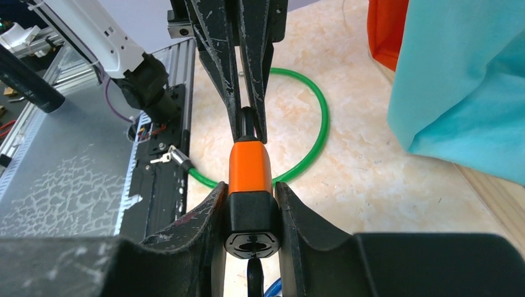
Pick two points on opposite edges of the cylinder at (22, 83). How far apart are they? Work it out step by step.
True size: about 6.6 cm
Endpoints: (17, 91), (33, 71)
Size in the image = sqrt((33 - 17)^2 + (91 - 71)^2) = 26 px
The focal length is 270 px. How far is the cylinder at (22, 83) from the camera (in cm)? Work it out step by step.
Distance = focal length * true size / size in the image = 270 * 6.6 / 26 = 68.5 cm
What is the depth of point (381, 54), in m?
0.389
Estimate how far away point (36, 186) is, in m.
0.592
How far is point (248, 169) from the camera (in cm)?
11.2
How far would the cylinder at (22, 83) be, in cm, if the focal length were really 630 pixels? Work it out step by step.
Distance = focal length * true size / size in the image = 630 * 6.6 / 26 = 159.9 cm
